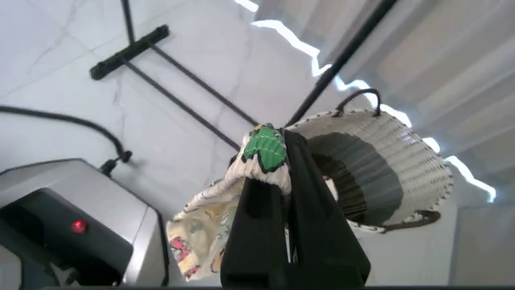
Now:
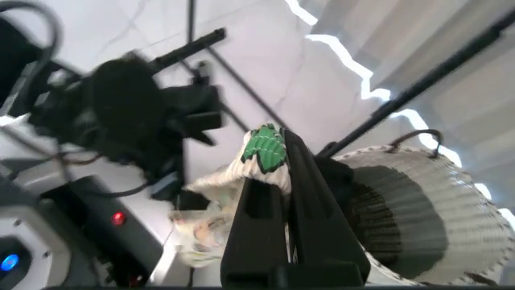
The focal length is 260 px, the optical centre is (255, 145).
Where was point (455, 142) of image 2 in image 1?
[402, 103]
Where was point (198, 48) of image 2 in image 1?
[142, 48]
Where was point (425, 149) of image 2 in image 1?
[367, 108]
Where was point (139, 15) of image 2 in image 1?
[73, 22]
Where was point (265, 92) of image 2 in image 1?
[218, 82]
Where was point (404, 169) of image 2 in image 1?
[355, 132]
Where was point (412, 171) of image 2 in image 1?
[362, 133]
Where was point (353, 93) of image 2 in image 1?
[304, 72]
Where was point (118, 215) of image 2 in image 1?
[79, 222]
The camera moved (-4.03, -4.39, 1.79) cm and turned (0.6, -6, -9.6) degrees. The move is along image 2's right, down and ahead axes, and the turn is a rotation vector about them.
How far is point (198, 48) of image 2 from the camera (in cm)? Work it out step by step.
Same point in image 1: (142, 48)
Lens distortion: small
Without the rotation = (142, 48) rotated by (-0.6, 6, 9.6) degrees = (190, 40)
Parallax in x = 190 − 198 = -8 px, too small to triangulate
Depth by eye ≈ 112.4 cm
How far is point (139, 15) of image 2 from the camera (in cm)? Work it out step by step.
Same point in image 1: (73, 22)
Lens distortion: small
Without the rotation = (73, 22) rotated by (-0.6, 6, 9.6) degrees = (132, 8)
Parallax in x = 132 − 139 = -7 px, too small to triangulate
Depth by eye ≈ 111.3 cm
